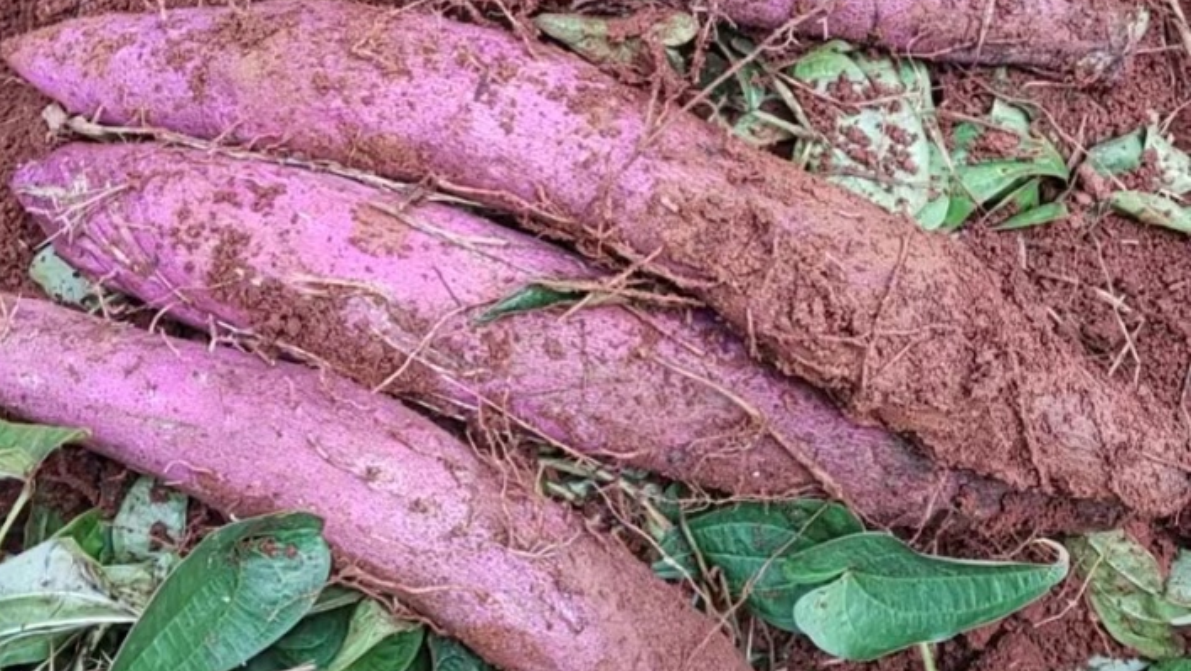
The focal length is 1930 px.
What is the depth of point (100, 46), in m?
0.620
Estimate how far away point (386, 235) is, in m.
0.587
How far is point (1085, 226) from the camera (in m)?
0.628
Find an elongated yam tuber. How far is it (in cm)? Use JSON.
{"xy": [445, 326], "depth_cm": 58.4}
